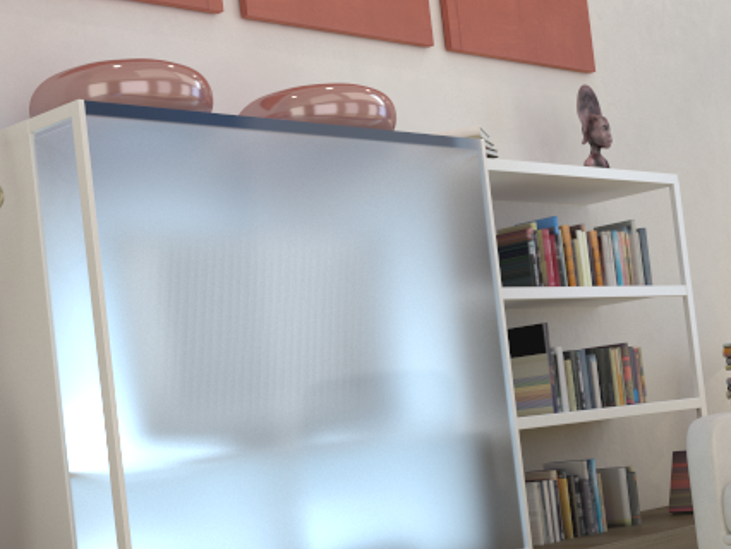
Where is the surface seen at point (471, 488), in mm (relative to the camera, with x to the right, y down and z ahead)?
(332, 674, 4789)

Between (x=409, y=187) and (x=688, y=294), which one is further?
(x=688, y=294)

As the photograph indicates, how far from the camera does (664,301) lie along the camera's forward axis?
7.08 m

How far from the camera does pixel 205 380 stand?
4.05 meters

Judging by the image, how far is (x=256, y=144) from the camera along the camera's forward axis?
4.33 metres

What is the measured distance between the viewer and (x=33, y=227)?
13.2 ft

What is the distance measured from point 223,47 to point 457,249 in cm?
110

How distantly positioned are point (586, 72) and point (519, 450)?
2.43 metres

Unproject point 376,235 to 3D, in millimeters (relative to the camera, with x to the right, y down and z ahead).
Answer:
(32, -115, 4643)

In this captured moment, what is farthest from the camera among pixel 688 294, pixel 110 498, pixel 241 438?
pixel 688 294

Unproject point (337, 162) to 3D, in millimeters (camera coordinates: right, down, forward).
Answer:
(-86, -332, 4565)

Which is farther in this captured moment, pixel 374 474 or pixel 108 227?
pixel 374 474

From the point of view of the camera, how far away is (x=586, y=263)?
19.6ft

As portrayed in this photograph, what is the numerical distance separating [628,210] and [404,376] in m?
2.64

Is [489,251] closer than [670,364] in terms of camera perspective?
Yes

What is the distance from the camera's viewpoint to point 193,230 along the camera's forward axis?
4097 mm

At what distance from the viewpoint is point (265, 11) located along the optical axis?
538 cm

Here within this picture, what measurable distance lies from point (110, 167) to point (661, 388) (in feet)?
12.2

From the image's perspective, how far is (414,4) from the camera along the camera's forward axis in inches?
236

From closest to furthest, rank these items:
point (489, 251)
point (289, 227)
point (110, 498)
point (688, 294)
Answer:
1. point (110, 498)
2. point (289, 227)
3. point (489, 251)
4. point (688, 294)

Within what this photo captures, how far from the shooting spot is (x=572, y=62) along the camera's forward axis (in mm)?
6743

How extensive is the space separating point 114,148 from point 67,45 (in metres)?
0.94

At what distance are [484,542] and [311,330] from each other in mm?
969
